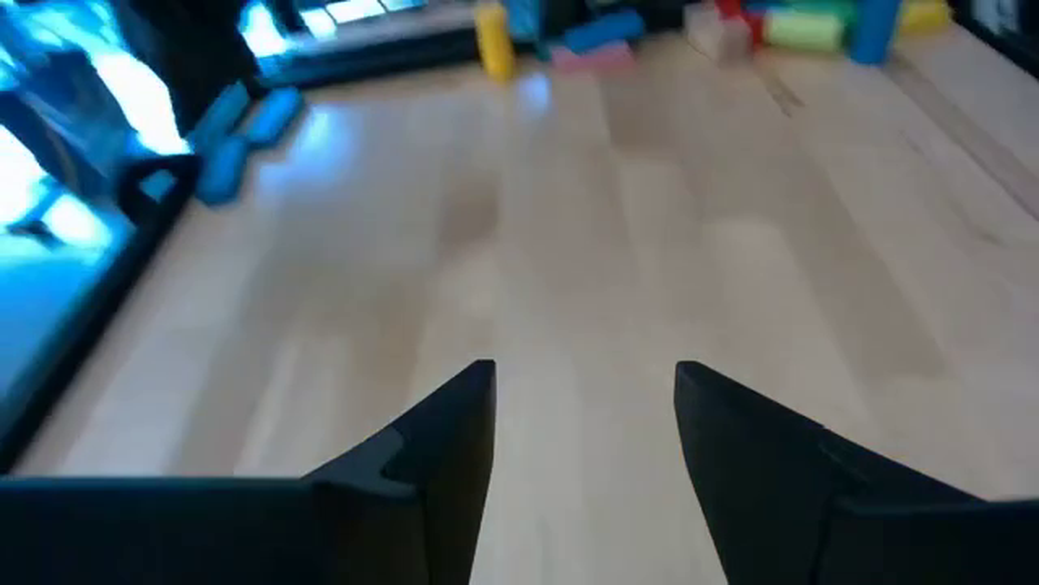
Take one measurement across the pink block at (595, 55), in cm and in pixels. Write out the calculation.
True size ~ 7.7 cm
Edge pixels: (552, 58), (632, 54)
Size in the image = sqrt((632 - 552)**2 + (58 - 54)**2) = 80 px
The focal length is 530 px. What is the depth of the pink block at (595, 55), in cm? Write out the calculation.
Distance = focal length * true size / size in the image = 530 * 7.7 / 80 = 51.0 cm
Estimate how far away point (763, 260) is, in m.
0.32
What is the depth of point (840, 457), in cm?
6.5
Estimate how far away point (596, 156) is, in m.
0.41
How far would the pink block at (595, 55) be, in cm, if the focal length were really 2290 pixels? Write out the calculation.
Distance = focal length * true size / size in the image = 2290 * 7.7 / 80 = 220.4 cm
